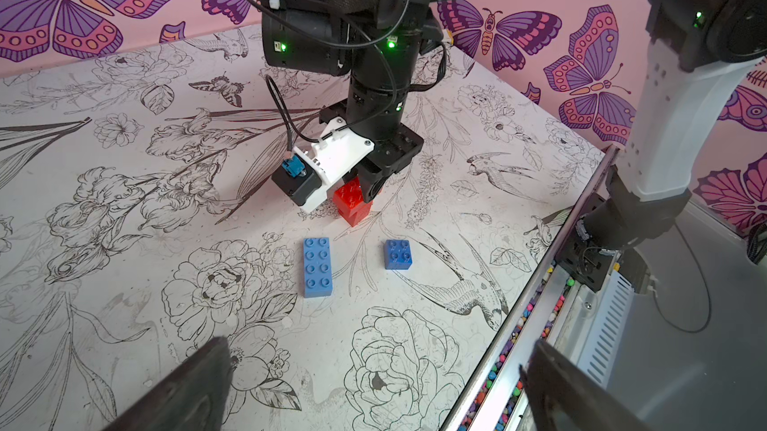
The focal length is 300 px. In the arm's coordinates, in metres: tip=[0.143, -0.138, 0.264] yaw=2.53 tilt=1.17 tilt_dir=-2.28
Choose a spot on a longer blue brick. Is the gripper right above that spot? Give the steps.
Longer blue brick: pixel (318, 267)
Where the gripper would land: (323, 419)
Error right in the picture ≈ -0.022 m
Error up in the picture ≈ 0.135 m
Picture right, in the arm's axes = (cos(yaw), sin(yaw)) = (cos(2.53), sin(2.53)) = (-0.819, 0.574)
Picture up, in the arm's axes = (-sin(yaw), cos(yaw)) = (-0.574, -0.819)
Move = error right × picture right + error up × picture up = -0.022 × (-0.819, 0.574) + 0.135 × (-0.574, -0.819) = (-0.059, -0.123) m
Goal = tip + move = (0.143, -0.138) + (-0.059, -0.123) = (0.084, -0.261) m
Distance to move = √((-0.059)² + (-0.123)²) = 0.136 m
Lined up (within 0.02 m)? 0.136 ≥ 0.02, so no
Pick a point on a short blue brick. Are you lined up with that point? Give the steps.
Short blue brick: pixel (398, 253)
Where the gripper would land: (323, 419)
Error right in the picture ≈ 0.076 m
Error up in the picture ≈ 0.160 m
Picture right, in the arm's axes = (cos(yaw), sin(yaw)) = (cos(2.53), sin(2.53)) = (-0.819, 0.574)
Picture up, in the arm's axes = (-sin(yaw), cos(yaw)) = (-0.574, -0.819)
Move = error right × picture right + error up × picture up = 0.076 × (-0.819, 0.574) + 0.160 × (-0.574, -0.819) = (-0.154, -0.087) m
Goal = tip + move = (0.143, -0.138) + (-0.154, -0.087) = (-0.011, -0.225) m
Distance to move = √((-0.154)² + (-0.087)²) = 0.177 m
Lined up (within 0.02 m)? 0.177 ≥ 0.02, so no
